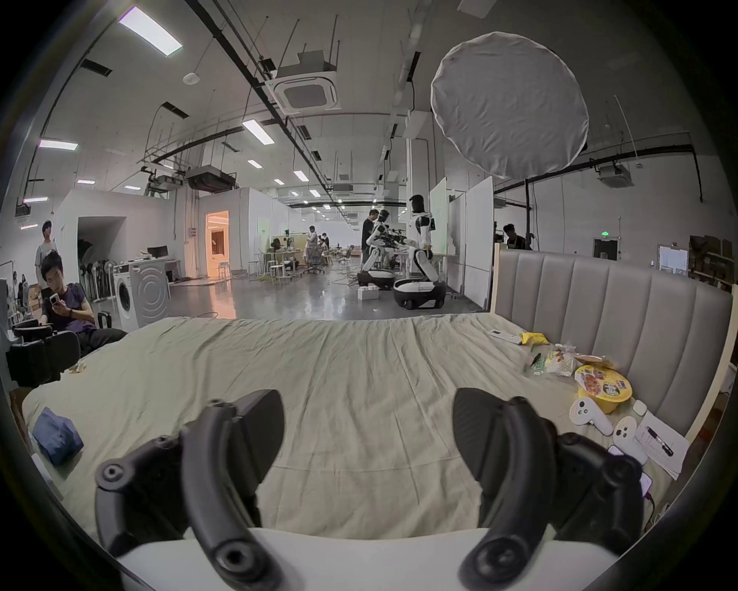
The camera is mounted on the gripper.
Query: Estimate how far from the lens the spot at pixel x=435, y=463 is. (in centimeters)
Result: 28.6
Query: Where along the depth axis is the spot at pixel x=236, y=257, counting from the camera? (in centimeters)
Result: 609.0
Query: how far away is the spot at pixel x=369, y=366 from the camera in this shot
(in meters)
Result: 0.618
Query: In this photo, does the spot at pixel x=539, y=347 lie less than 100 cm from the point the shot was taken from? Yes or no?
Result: Yes
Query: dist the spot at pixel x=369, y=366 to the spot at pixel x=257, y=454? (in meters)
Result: 0.566
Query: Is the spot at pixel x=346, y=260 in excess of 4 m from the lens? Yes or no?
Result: Yes
